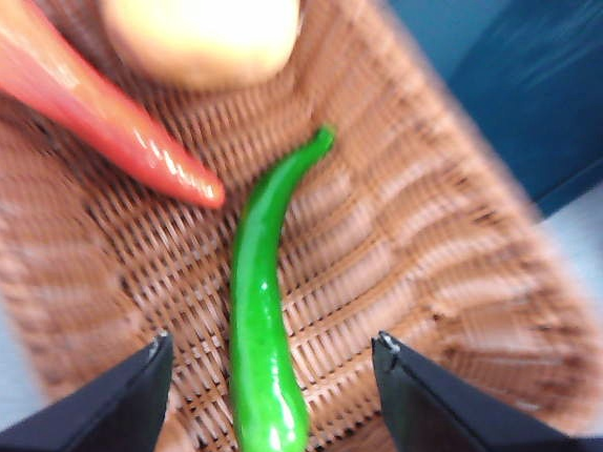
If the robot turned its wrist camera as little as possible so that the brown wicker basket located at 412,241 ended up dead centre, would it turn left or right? right
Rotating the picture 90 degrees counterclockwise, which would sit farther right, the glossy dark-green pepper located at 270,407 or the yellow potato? the glossy dark-green pepper
